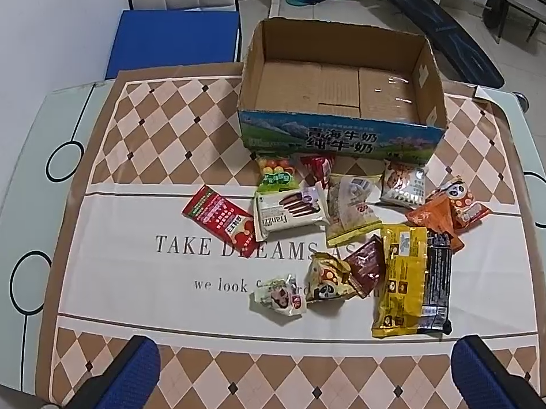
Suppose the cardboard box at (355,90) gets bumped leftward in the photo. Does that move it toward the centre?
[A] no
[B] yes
[B] yes
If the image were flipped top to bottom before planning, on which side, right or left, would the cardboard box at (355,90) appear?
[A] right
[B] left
[A] right
